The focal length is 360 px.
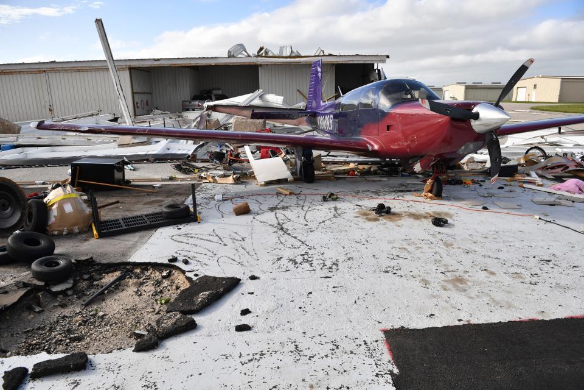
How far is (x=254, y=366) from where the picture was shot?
2545mm

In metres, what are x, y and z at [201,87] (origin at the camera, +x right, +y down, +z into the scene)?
(-6.90, -8.20, 27.31)

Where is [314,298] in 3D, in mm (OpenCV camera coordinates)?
(218, 993, 3424)

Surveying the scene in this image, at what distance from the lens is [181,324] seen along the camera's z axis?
293 cm

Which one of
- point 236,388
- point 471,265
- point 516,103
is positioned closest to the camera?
point 236,388

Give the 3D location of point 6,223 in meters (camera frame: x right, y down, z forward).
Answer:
(-3.85, 0.38, 4.82)

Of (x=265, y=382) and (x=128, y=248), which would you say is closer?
(x=265, y=382)

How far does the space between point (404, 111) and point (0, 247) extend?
21.5ft

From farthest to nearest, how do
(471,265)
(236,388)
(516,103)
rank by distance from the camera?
(516,103), (471,265), (236,388)

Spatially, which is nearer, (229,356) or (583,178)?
(229,356)

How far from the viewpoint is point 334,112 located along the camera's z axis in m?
9.52

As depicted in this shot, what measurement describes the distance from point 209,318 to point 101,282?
4.70 ft

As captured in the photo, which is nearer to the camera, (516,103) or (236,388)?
(236,388)

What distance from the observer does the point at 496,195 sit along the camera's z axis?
7.27 meters

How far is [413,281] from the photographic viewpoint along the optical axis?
3.75 metres

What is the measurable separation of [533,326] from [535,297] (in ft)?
1.86

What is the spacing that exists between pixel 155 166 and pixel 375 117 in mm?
7120

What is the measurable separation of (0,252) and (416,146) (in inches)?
255

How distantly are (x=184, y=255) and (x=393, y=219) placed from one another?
10.9 ft

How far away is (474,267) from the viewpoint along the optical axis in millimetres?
4035

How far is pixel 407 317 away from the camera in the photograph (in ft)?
10.2

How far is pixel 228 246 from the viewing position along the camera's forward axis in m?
4.69

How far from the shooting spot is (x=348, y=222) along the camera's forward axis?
570 cm
